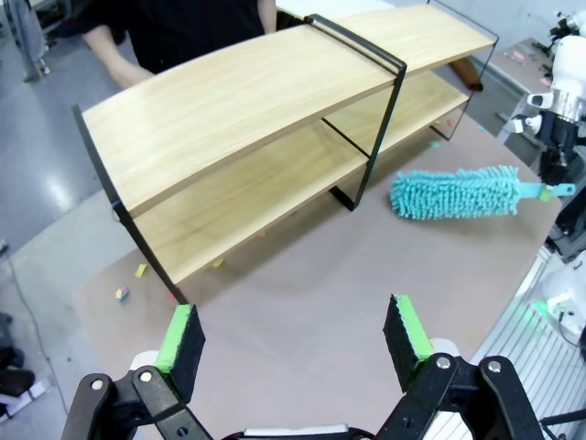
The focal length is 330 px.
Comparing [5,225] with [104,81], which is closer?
[5,225]

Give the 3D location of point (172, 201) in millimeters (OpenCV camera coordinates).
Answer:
(-196, -39, 516)

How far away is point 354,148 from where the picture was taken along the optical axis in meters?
0.601

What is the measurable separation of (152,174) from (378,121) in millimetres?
491

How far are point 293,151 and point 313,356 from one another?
36.5cm

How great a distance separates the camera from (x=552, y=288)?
73.9 centimetres

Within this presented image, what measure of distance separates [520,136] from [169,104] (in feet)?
9.638

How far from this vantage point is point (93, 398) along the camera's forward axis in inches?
3.01

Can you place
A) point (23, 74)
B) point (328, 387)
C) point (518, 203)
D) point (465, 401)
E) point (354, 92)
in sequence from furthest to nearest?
1. point (23, 74)
2. point (518, 203)
3. point (328, 387)
4. point (354, 92)
5. point (465, 401)

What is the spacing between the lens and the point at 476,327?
0.590 metres

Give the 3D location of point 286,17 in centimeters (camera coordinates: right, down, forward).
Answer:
(-3.4, -96.9, 135.1)

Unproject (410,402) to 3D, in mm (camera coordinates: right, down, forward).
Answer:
(33, 50, 80)

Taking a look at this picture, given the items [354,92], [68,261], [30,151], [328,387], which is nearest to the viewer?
[354,92]

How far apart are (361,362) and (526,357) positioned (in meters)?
0.534

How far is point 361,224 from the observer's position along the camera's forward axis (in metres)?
0.705

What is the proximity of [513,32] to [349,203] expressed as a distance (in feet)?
11.314

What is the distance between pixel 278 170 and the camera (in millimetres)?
560

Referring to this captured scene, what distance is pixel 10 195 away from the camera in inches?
66.36

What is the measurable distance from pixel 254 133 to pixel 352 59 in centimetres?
22.1

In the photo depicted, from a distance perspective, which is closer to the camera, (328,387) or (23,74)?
(328,387)

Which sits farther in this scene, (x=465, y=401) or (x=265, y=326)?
(x=265, y=326)

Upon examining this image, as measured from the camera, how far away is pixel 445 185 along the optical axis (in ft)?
2.092

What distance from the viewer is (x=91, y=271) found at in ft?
4.829
